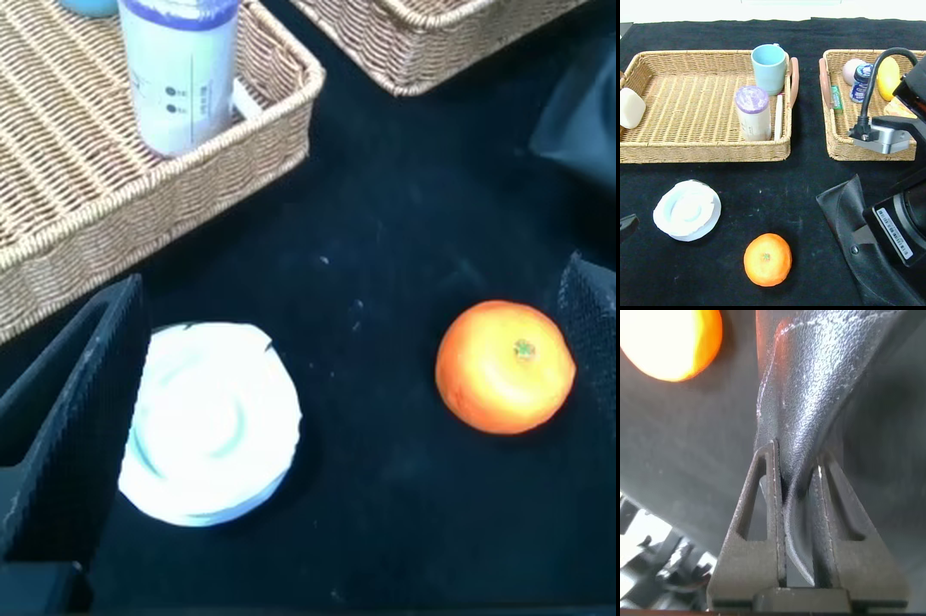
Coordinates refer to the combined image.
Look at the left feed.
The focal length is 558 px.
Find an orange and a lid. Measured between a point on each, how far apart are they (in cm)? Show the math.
Orange: at (506, 365), depth ~ 29.5 cm
Lid: at (210, 423), depth ~ 28.1 cm
Difference across the image ~ 15.7 cm
Depth difference = 29.5 - 28.1 = 1.4 cm
Distance = sqrt(difference across the image**2 + depth difference**2) = sqrt(15.7**2 + 1.4**2) = 15.8 cm
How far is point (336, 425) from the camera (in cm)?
31.6
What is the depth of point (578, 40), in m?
0.504
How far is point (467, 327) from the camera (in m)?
0.310
